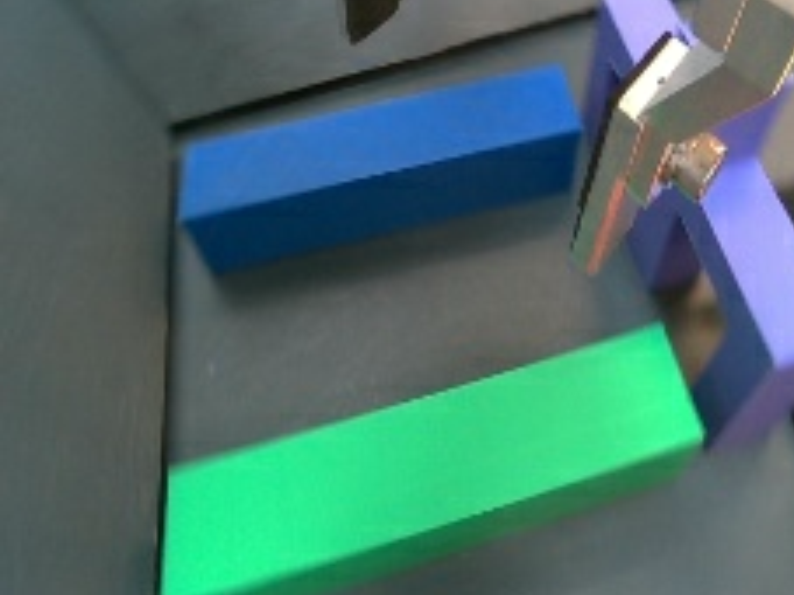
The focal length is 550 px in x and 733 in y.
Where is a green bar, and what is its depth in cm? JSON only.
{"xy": [323, 512], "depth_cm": 19.8}
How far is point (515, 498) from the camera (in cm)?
19.7
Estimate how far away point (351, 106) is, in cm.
33.9
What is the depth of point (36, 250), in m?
0.24
